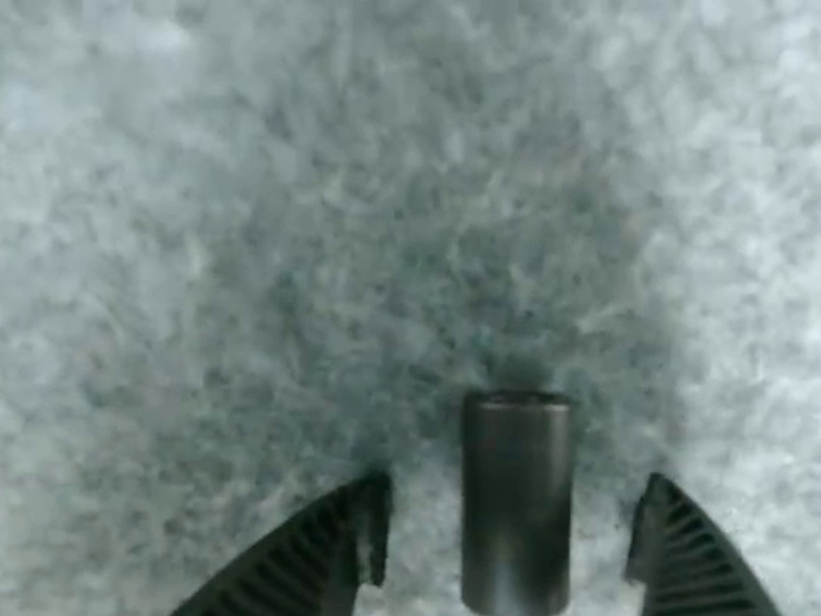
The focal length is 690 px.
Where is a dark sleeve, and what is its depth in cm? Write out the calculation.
Pixel: (515, 505)
Edges: (464, 504), (571, 505)
Span in pixels = √((571 - 464)² + (505 - 504)²) = 107 px
True span ≈ 1.9 cm
Distance = focal length × true span / span in pixels = 690 × 1.9 / 107 = 12.3 cm
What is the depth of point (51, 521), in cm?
13.3
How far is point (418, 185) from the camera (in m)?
0.12
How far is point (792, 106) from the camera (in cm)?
12.6
